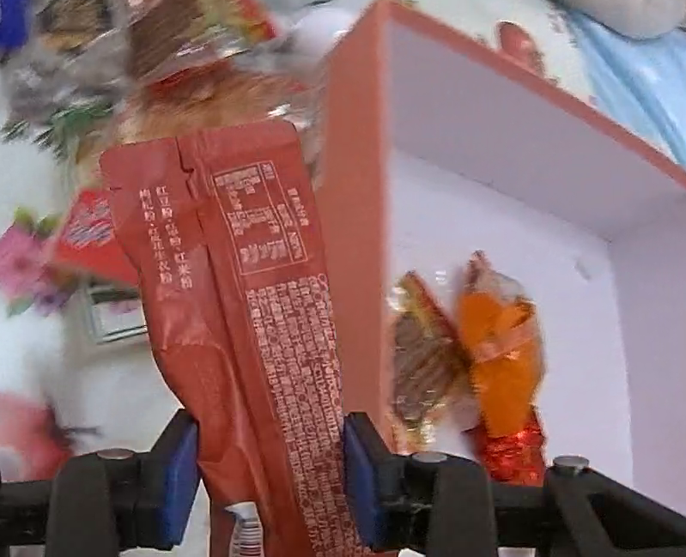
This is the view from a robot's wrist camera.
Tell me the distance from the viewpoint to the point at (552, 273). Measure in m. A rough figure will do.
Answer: 0.50 metres.
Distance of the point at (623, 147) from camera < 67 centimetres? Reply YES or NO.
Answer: YES.
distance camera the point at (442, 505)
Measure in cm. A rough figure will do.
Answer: 9 centimetres.
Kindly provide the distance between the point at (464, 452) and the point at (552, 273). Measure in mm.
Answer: 179 millimetres.
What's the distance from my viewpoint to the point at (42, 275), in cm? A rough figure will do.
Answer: 29 centimetres.
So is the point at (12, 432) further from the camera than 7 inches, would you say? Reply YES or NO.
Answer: YES.
